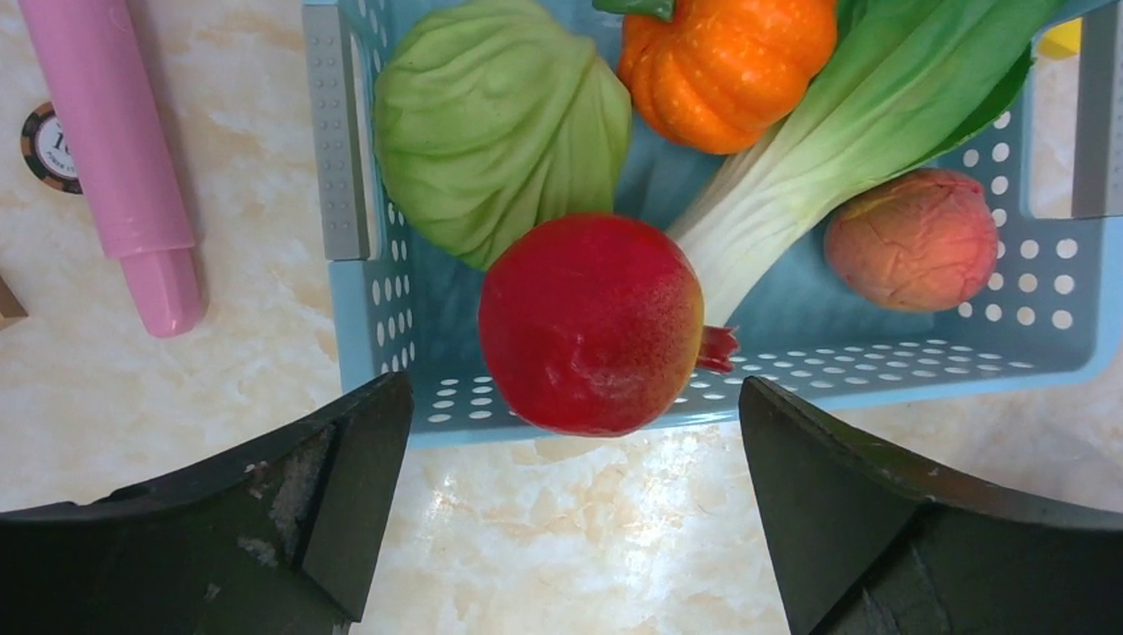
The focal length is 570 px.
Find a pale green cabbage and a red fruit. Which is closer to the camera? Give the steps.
Pale green cabbage: pixel (501, 98), depth ≈ 17.8 cm
Red fruit: pixel (597, 340), depth ≈ 15.8 cm
Compare the depths: 15.8 < 17.8
Closer to the camera: red fruit
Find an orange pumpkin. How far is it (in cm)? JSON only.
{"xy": [719, 66], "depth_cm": 18.9}
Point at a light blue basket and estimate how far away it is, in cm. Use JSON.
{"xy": [852, 353], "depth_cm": 26.8}
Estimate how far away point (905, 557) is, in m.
0.074
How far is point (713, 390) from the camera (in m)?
0.226
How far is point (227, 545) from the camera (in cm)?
7.2
